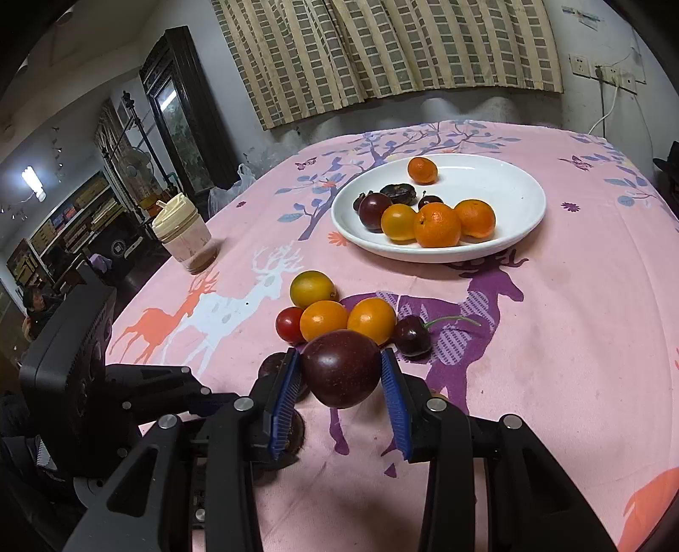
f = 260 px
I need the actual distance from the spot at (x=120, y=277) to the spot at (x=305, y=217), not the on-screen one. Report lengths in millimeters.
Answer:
3883 millimeters
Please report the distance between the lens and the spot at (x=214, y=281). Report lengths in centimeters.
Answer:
34.2 centimeters
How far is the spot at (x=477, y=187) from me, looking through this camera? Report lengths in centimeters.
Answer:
29.8 centimeters
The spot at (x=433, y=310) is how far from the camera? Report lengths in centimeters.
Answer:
19.4 centimeters
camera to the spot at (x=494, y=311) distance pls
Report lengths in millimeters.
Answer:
175 millimeters
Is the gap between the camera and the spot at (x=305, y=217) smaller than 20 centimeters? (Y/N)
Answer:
N
